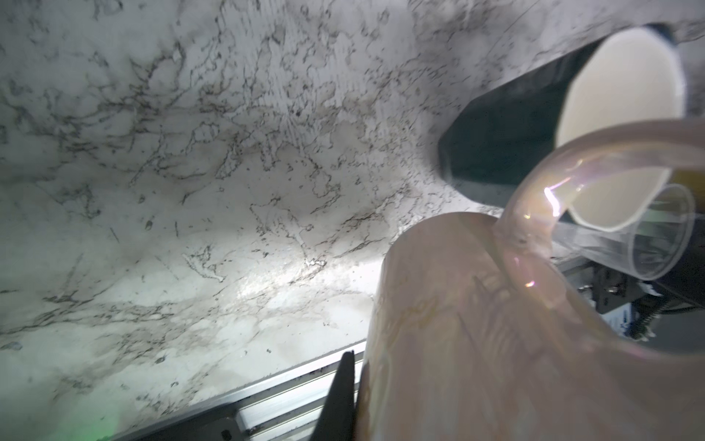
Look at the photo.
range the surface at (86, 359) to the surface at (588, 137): 0.30 meters
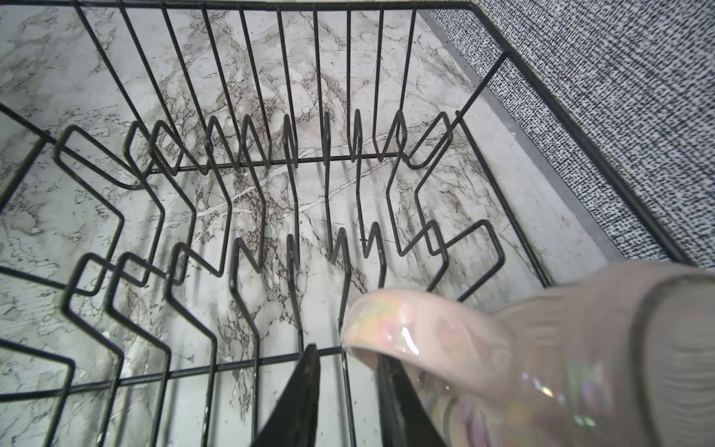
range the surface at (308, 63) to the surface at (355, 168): 0.18 meters
